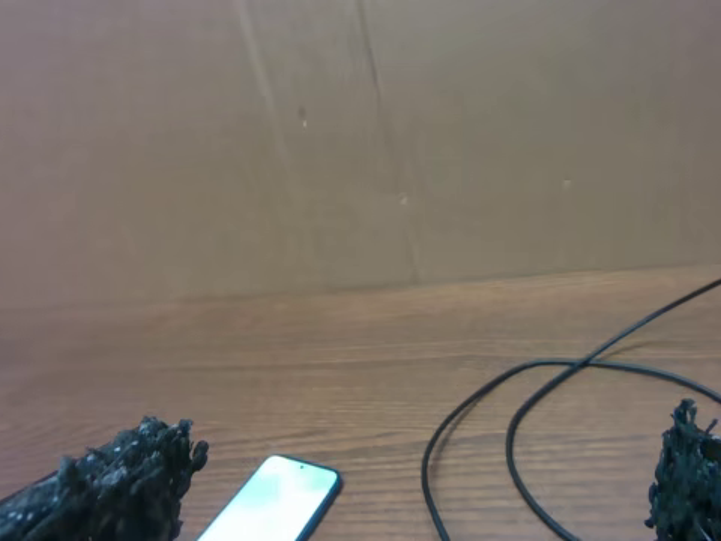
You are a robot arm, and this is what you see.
Prompt: Relative to my fingertips, how far to the side is the phone near (274, 511), in millimeters?
Response: Left 113 mm

Prompt: How far past the fingertips, in the pointing direction, is the phone near (274, 511), in millimeters?
Response: 173 mm

Prompt: How far above or below the gripper's pointing line is the phone near (274, 511) in the wrist camera image, in millimeters?
Response: Down 235 mm

